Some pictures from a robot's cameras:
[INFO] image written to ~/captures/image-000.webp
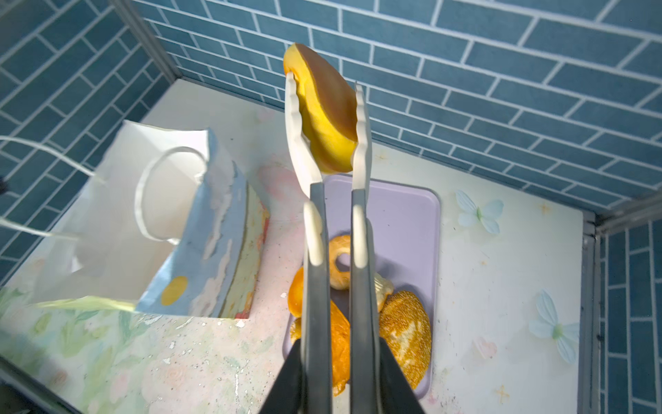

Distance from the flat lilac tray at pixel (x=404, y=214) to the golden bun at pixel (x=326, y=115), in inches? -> 16.8
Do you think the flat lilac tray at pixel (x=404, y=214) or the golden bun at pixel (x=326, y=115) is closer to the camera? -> golden bun
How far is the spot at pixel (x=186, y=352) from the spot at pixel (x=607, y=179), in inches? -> 33.8
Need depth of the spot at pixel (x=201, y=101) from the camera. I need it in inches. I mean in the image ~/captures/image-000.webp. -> 26.1
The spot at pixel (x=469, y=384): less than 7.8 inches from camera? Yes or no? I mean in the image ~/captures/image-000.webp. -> No.
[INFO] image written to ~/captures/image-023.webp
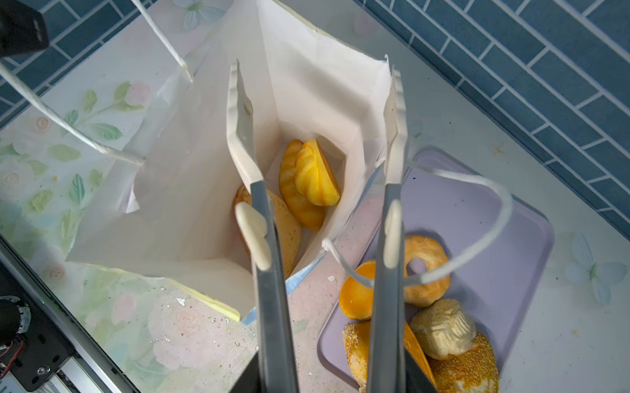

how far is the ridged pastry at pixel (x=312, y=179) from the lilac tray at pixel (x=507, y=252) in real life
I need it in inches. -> 14.1
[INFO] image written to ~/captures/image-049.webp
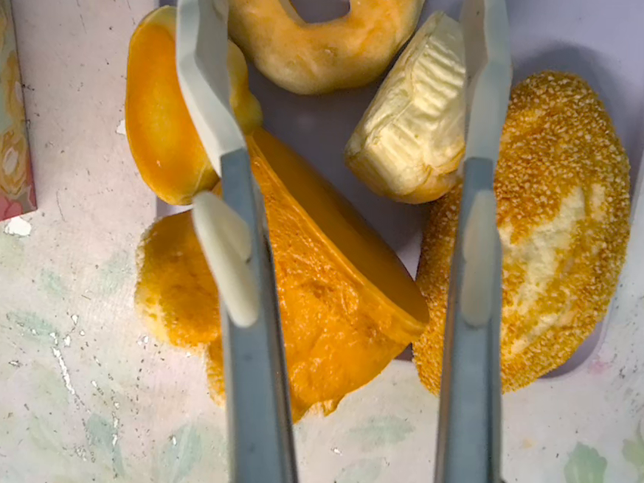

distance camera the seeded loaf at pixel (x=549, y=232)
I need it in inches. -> 8.7
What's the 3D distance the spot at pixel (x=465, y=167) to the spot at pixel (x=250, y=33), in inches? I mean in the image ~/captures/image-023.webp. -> 15.7
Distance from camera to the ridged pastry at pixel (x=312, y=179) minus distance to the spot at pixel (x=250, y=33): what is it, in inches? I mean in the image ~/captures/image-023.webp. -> 4.4
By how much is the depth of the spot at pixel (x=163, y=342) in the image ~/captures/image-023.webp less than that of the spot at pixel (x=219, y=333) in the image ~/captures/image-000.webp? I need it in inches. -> 2.5
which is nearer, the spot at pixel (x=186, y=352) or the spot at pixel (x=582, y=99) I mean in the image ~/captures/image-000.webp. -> spot at pixel (x=582, y=99)
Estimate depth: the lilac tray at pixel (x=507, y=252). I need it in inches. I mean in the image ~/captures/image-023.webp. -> 16.1
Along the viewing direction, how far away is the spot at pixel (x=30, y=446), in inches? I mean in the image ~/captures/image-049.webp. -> 14.4
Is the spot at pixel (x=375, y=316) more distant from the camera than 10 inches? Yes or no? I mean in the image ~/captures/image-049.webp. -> No.
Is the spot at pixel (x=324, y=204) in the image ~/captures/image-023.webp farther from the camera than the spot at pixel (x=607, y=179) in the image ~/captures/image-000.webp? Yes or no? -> No.
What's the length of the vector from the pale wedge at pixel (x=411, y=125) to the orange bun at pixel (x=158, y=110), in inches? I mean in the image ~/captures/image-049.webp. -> 4.9
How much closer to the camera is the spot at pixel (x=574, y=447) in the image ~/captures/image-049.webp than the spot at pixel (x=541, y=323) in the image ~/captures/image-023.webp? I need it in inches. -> 2.8
